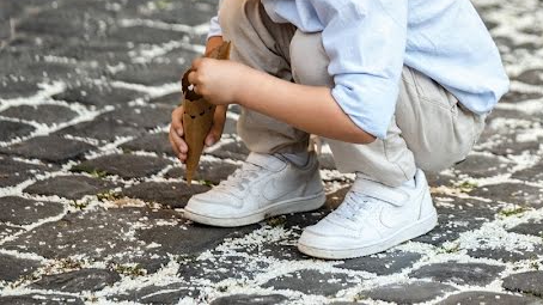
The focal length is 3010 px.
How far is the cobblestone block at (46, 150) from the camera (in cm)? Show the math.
Edges: (0, 153), (93, 146)
Real size ~ 20.1 cm
Size in the image = sqrt((93 - 0)**2 + (153 - 146)**2) = 93 px
Depth = focal length * real size / size in the image = 3010 * 20.1 / 93 = 650.5 cm
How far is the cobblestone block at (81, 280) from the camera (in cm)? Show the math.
Edges: (31, 285), (120, 277)
Real size ~ 15.5 cm
Size in the image = sqrt((120 - 31)**2 + (285 - 277)**2) = 89 px
Depth = focal length * real size / size in the image = 3010 * 15.5 / 89 = 524.2 cm
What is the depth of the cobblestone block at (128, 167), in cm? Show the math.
Edges: (74, 166), (167, 165)
Real size ~ 19.5 cm
Size in the image = sqrt((167 - 74)**2 + (166 - 165)**2) = 93 px
Depth = focal length * real size / size in the image = 3010 * 19.5 / 93 = 631.1 cm
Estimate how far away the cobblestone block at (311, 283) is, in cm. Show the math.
Edges: (275, 277), (353, 286)
Real size ~ 13.7 cm
Size in the image = sqrt((353 - 275)**2 + (286 - 277)**2) = 79 px
Depth = focal length * real size / size in the image = 3010 * 13.7 / 79 = 522.0 cm
